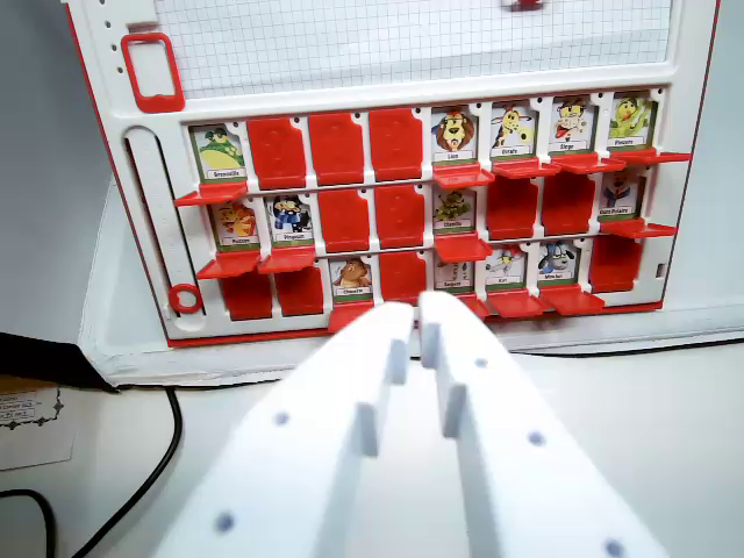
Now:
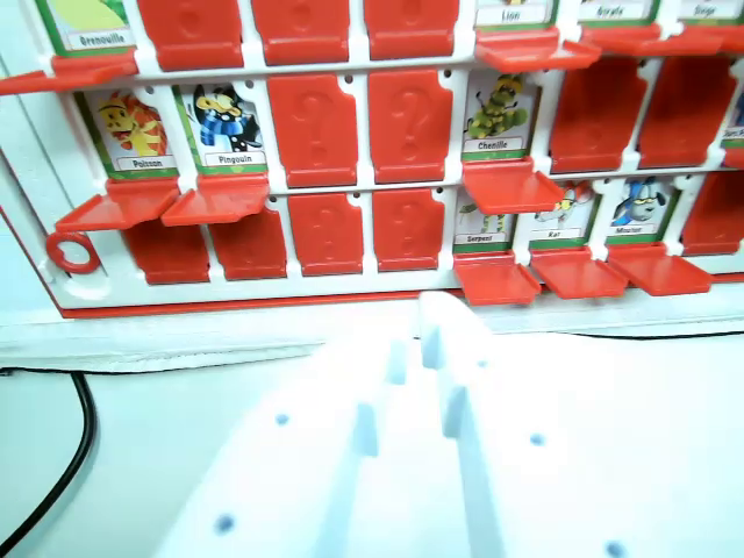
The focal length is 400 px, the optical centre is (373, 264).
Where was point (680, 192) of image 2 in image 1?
[580, 249]
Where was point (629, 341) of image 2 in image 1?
[569, 359]
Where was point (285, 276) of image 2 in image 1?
[321, 312]
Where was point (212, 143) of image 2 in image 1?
[281, 227]
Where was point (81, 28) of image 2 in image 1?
[216, 168]
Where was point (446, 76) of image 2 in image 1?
[419, 187]
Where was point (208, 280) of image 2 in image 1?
[271, 316]
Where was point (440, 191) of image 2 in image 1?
[421, 252]
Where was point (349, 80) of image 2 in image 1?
[363, 191]
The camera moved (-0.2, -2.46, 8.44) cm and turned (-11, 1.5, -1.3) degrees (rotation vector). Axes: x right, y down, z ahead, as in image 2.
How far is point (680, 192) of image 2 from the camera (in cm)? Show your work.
Same point in image 1: (580, 249)
Lens distortion: small
Corrected for the turn = (580, 249) rotated by (11, -1.5, 1.3) degrees = (573, 176)
Disparity in x = 573 − 680 = -107 px
Pixels from centre = 573 − 373 = 200 px
Depth = (focal length × move right − pixels from centre × move ahead) ÷ disparity = (400 × (-0.2) − 200 × 8.44) ÷ (-107) = (-80 − 1688) ÷ (-107) = -1768 ÷ (-107) = 16.5 cm
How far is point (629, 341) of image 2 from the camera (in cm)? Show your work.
Same point in image 1: (569, 359)
Lens distortion: small
Corrected for the turn = (569, 359) rotated by (11, -1.5, 1.3) degrees = (550, 284)
Disparity in x = 550 − 629 = -79 px
Pixels from centre = 550 − 373 = 177 px
Depth = (focal length × move right − pixels from centre × move ahead) ÷ disparity = (400 × (-0.2) − 177 × 8.44) ÷ (-79) = (-80 − 1493.88) ÷ (-79) = -1573.88 ÷ (-79) = 19.9 cm
